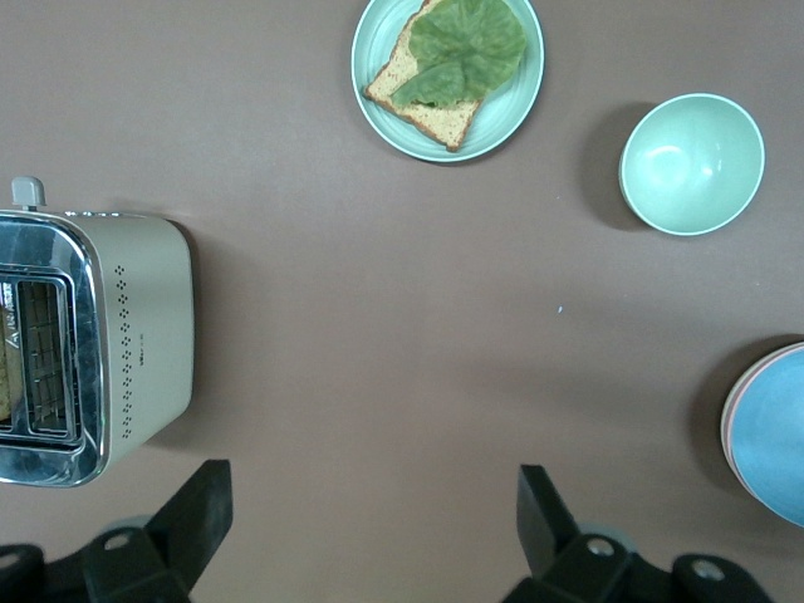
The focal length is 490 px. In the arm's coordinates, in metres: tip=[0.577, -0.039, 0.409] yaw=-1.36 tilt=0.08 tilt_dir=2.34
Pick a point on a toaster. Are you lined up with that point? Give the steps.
Toaster: at (96, 283)
Spot straight below the gripper: (422, 313)
Error right in the image ≈ -0.269 m
Error up in the image ≈ 0.054 m
Image right, in the arm's axes = (cos(yaw), sin(yaw)) = (cos(-1.36), sin(-1.36)) = (0.209, -0.978)
Image up, in the arm's axes = (-sin(yaw), cos(yaw)) = (0.978, 0.209)
Move = error right · image right + error up · image up = -0.269 · (0.209, -0.978) + 0.054 · (0.978, 0.209) = (-0.003, 0.274) m
New position = tip + move = (0.577, -0.039) + (-0.003, 0.274) = (0.574, 0.235) m
Distance to move = √((-0.003)² + 0.274²) = 0.274 m
Lined up (within 0.02 m)? 0.274 ≥ 0.02, so no
